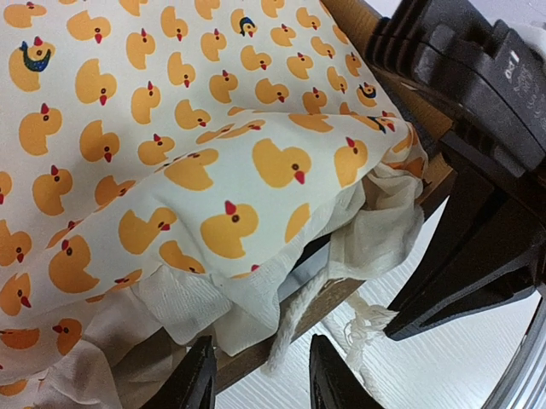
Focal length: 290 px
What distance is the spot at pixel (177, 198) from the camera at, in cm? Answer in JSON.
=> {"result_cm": 6.4}
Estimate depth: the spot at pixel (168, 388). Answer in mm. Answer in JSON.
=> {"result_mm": 60}
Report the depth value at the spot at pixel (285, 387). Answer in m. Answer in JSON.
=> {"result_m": 0.192}
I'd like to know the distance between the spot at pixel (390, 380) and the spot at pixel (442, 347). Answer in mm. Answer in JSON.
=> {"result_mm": 63}
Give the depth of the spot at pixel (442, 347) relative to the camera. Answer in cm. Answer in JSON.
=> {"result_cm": 21.3}
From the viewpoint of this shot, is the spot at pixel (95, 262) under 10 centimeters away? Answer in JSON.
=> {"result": true}
